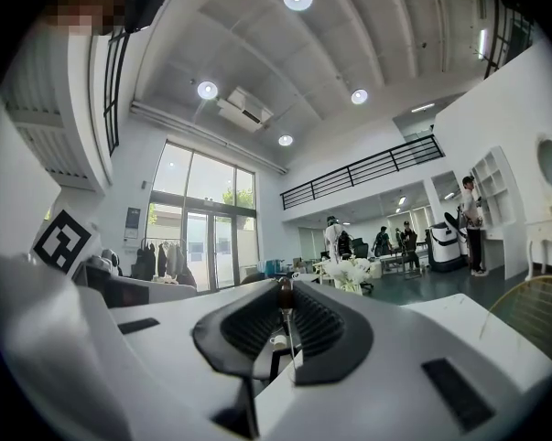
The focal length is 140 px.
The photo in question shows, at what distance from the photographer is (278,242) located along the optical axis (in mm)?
5560

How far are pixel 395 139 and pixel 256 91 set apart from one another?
466.6 centimetres

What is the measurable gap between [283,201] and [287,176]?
3.961 ft

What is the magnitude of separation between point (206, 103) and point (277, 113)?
252.9cm

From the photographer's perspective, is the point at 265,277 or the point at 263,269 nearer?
the point at 265,277

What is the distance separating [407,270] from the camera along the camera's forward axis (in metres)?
2.772

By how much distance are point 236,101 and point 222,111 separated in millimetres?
527

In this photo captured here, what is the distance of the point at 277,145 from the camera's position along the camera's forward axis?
5.938 meters

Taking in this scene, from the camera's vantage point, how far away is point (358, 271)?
1.266 ft

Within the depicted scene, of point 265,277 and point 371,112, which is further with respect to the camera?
point 371,112

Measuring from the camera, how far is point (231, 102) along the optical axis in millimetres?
3170

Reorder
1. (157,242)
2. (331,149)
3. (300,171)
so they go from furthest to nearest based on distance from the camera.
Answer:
(300,171) > (331,149) > (157,242)

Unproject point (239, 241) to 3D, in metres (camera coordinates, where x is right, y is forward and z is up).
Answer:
(-1.235, 4.589, -0.696)

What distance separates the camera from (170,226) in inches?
125.51

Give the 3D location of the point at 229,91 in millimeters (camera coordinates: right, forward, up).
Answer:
(-1405, 3020, 3686)

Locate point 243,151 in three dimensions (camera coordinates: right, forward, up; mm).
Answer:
(-1204, 4740, 2543)

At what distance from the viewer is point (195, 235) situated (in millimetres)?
3624

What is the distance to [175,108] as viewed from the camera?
121.90 inches

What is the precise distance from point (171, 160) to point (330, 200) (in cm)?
516.9

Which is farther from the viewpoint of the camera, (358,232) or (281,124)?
(358,232)

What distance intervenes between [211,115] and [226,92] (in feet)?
3.955

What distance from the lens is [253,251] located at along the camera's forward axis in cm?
488.2

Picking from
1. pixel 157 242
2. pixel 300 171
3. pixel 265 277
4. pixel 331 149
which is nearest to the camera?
pixel 265 277
